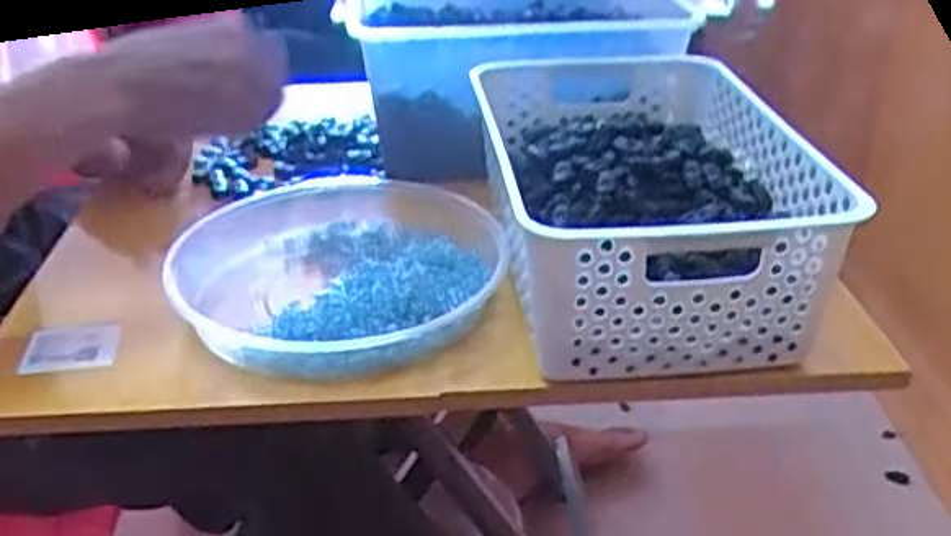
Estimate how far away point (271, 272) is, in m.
0.642
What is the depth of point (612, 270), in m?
0.595
